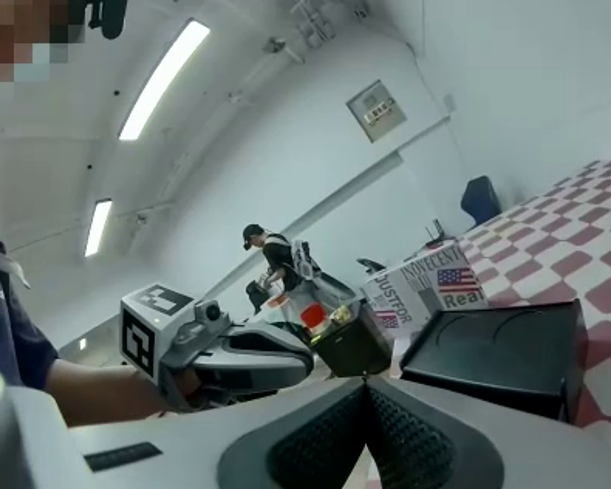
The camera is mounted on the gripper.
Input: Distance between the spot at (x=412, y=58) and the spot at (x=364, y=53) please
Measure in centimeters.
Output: Close to 54.7 cm.
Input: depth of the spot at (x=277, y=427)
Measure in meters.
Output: The spot at (x=277, y=427) sits about 0.065 m away.
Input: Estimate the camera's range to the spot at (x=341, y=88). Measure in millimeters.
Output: Around 2457 mm.
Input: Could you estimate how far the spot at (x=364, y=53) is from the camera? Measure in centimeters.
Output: I'd estimate 223.5 cm.
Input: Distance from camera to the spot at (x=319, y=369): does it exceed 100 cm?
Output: Yes.
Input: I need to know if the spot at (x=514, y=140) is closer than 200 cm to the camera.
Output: Yes.
